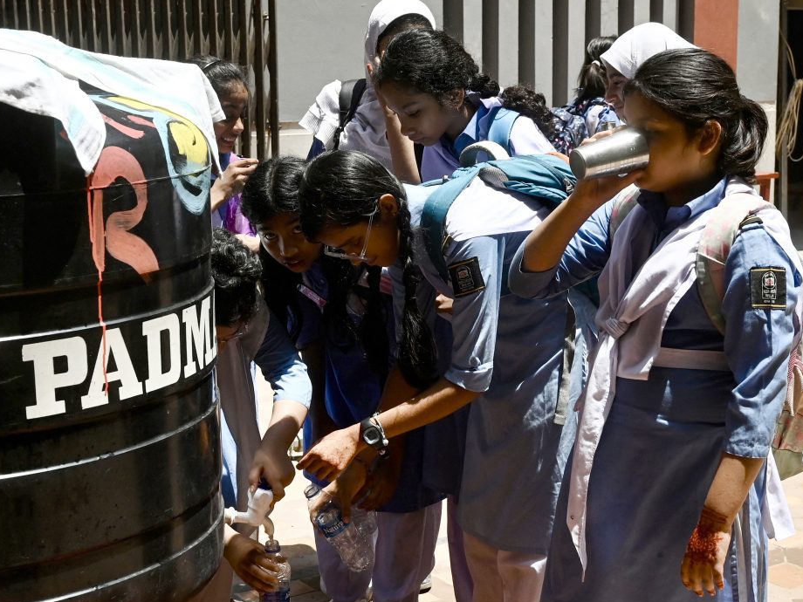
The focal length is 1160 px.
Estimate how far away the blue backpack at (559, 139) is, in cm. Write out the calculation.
Edge pixels: (489, 126), (587, 132)
True span ≈ 35.0 cm
Span in the image = sqrt((587 - 489)^2 + (132 - 126)^2) = 98 px
Depth = focal length * true span / span in the image = 1160 * 35.0 / 98 = 414.3 cm
